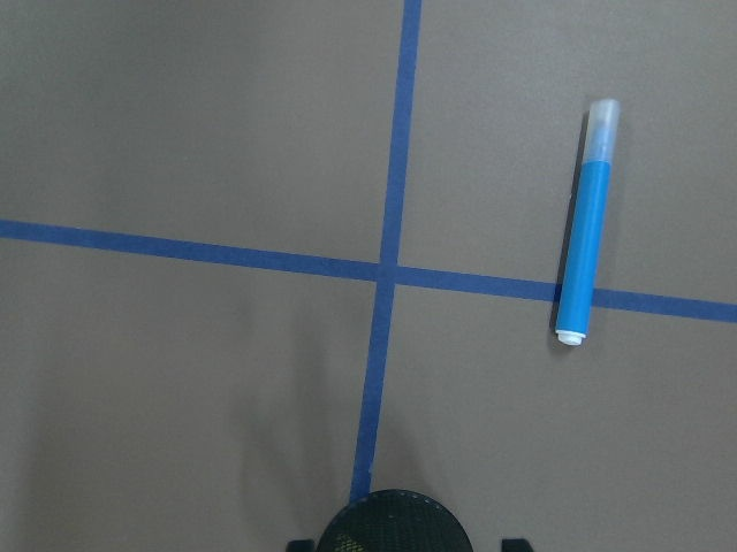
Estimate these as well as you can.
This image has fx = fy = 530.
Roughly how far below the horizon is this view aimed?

83 degrees

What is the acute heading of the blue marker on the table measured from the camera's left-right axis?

79 degrees

